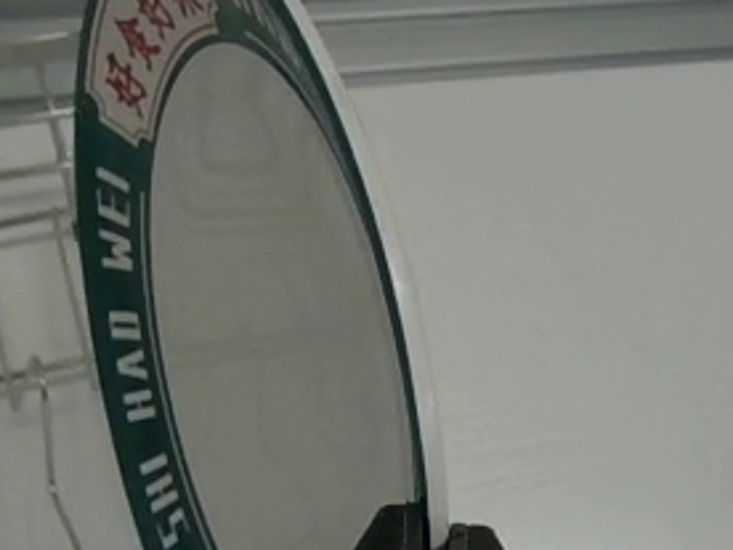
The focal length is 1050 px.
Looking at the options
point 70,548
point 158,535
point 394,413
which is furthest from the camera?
point 70,548

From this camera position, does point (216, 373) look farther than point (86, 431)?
No

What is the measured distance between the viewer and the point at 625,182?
1.635ft

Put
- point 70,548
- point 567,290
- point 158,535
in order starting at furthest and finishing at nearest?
point 567,290
point 70,548
point 158,535

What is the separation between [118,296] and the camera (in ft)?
0.805

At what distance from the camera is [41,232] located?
1.471 ft

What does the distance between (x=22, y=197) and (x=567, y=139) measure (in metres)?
0.246

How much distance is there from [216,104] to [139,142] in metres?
0.032

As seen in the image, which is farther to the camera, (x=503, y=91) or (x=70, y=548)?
(x=503, y=91)

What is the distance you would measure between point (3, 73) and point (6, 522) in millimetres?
196

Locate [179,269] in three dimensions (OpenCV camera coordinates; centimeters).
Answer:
(-3.9, -0.1, 22.4)

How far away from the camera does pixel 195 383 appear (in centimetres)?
22.9

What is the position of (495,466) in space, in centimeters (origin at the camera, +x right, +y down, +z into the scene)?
(5.4, 8.1, 43.3)

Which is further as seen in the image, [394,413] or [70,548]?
[70,548]

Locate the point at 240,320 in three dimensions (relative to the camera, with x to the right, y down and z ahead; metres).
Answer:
(-0.025, 0.009, 0.209)

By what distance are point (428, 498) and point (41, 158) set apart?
1.209 feet

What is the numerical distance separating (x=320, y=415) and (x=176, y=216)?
0.055 m

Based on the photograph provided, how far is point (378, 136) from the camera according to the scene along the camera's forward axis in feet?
1.604

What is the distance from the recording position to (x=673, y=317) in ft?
1.552

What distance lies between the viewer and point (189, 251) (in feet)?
0.717

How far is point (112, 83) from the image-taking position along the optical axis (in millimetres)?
223

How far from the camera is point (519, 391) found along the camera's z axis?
1.469ft

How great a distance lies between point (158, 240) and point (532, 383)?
0.841ft
